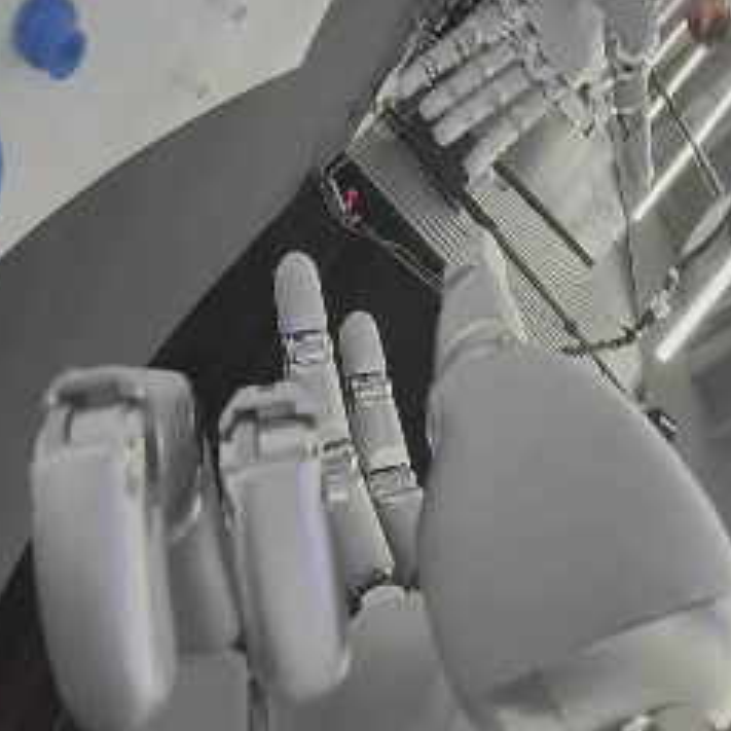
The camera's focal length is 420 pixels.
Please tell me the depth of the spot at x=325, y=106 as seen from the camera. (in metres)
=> around 0.506 m
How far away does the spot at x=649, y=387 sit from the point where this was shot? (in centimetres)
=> around 224.0 cm
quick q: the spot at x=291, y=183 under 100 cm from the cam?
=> yep
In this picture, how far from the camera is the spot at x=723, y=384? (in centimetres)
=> around 251.5 cm
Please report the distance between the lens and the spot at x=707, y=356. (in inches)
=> around 108.3 in
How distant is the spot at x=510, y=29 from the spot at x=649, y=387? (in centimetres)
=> around 262.3 cm
